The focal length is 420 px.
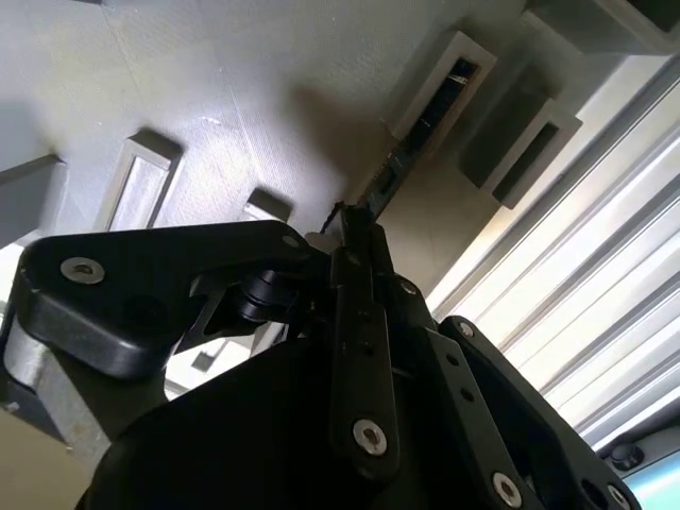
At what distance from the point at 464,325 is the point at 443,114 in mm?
70

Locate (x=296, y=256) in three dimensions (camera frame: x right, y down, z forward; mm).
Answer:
(-11, 1, 111)

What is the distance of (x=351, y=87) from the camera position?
149 millimetres

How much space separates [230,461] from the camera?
5.9 cm

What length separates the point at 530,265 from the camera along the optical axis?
18.9cm

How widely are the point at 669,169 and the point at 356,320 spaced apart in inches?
6.30

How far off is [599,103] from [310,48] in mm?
110

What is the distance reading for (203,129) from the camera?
6.09 inches

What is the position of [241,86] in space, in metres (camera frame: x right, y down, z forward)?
(-0.034, -0.059, 0.148)

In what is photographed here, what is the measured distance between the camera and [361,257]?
12.3 centimetres

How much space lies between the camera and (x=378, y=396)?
0.072 meters

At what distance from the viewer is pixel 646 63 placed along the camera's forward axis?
15.1 centimetres

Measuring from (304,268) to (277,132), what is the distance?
0.218ft

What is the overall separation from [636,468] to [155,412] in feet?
0.850

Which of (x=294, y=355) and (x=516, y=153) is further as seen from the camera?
(x=516, y=153)

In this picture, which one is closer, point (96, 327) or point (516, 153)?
point (96, 327)

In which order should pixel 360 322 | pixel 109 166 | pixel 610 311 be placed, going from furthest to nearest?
pixel 610 311 → pixel 109 166 → pixel 360 322

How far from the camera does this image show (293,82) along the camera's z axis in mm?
148

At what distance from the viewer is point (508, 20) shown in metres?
0.139

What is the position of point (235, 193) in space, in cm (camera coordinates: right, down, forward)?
(-4.1, -2.4, 16.6)

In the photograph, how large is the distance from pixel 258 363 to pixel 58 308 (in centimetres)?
3.4

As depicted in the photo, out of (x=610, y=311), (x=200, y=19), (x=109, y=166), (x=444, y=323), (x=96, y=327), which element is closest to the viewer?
(x=96, y=327)

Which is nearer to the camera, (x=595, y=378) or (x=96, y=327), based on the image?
(x=96, y=327)
